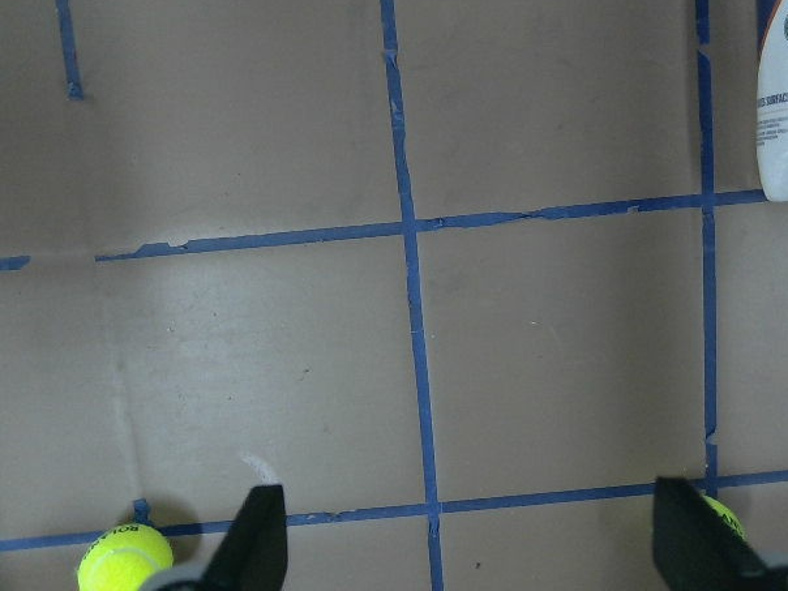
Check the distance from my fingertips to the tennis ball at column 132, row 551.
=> 41.1 centimetres
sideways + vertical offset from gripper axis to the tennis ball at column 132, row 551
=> 23.4 centimetres to the left, then 17.9 centimetres down
